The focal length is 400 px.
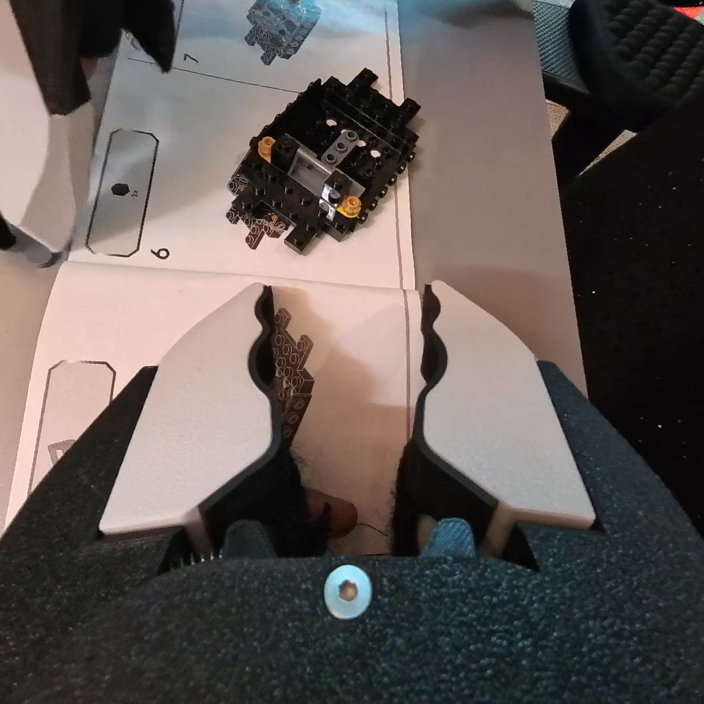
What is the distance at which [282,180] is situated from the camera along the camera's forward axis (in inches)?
6.01

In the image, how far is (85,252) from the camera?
13.7 centimetres

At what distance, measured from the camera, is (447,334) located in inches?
3.99

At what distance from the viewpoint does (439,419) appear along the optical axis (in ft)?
0.261

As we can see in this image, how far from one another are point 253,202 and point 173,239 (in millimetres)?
33

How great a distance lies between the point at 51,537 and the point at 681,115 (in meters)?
0.277

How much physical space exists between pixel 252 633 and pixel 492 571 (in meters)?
0.030

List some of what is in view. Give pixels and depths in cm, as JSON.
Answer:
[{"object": "partly built lego model", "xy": [328, 170], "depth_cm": 14.7}, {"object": "white printed instruction sheet", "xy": [202, 135], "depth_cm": 15.7}, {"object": "black speckled seat", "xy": [700, 301], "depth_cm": 16.9}]

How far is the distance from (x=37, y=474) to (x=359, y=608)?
0.380ft

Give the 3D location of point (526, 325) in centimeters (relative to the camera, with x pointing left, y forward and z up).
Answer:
(-7.6, 17.6, 1.3)

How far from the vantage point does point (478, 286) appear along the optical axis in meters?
0.174

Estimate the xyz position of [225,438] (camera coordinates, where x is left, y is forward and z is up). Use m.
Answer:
(0.024, 0.077, -0.016)

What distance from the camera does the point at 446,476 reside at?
0.232 ft

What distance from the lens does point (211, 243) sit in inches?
5.85

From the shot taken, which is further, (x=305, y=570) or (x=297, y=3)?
(x=297, y=3)

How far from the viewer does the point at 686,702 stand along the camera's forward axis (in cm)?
4.5

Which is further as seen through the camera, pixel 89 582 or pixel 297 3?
pixel 297 3
